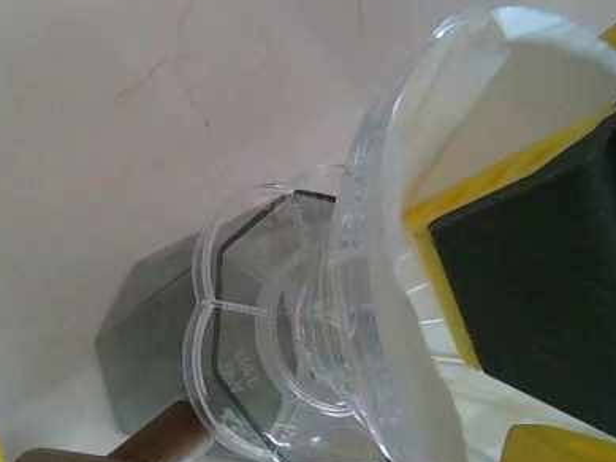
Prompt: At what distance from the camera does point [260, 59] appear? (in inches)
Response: 12.5

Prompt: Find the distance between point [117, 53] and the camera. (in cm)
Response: 27.3

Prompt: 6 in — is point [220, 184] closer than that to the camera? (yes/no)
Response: No

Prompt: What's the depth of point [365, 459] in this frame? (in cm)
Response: 17.4

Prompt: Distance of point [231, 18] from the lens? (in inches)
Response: 12.4

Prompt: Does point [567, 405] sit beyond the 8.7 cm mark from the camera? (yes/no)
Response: Yes

